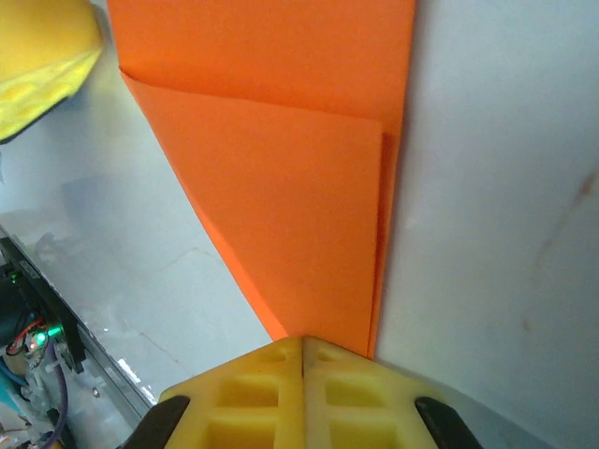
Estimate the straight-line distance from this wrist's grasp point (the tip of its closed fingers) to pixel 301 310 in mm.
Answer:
14

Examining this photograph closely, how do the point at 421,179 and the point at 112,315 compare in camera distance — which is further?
the point at 112,315

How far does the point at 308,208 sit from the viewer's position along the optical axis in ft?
0.249

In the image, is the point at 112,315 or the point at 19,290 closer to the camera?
the point at 112,315

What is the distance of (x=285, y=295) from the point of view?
9.1 cm

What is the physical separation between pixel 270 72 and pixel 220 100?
0.017 m

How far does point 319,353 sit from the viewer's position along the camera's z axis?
8.2 cm

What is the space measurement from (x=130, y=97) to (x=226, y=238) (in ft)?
0.195

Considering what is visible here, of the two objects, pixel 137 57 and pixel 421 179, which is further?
pixel 137 57

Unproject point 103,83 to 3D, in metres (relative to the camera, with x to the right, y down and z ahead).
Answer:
(-0.068, -0.049, 0.128)

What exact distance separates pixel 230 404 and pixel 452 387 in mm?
43

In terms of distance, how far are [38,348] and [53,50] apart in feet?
1.241

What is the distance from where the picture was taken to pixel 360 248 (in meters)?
0.071

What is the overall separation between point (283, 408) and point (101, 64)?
0.124 meters

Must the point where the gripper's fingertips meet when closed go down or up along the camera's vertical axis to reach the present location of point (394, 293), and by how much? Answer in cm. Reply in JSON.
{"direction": "up", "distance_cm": 2.0}

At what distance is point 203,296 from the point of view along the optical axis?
12.9cm

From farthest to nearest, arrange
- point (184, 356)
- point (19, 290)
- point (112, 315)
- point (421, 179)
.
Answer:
point (19, 290) → point (112, 315) → point (184, 356) → point (421, 179)

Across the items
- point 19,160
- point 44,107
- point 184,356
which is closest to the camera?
point 44,107

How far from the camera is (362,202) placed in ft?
0.219

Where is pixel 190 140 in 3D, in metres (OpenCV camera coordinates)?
(-0.028, -0.022, 0.096)

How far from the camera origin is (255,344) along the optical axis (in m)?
0.116

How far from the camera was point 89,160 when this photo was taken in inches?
6.37

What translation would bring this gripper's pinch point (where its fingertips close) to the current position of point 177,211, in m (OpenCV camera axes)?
(-0.041, -0.038, 0.028)

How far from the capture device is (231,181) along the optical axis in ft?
0.294

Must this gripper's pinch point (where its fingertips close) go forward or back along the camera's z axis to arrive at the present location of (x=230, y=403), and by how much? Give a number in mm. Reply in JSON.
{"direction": "back", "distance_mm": 23}

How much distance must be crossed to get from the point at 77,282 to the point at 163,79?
0.215 meters

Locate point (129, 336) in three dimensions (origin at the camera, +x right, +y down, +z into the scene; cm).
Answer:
(-9.7, 6.4, 21.0)
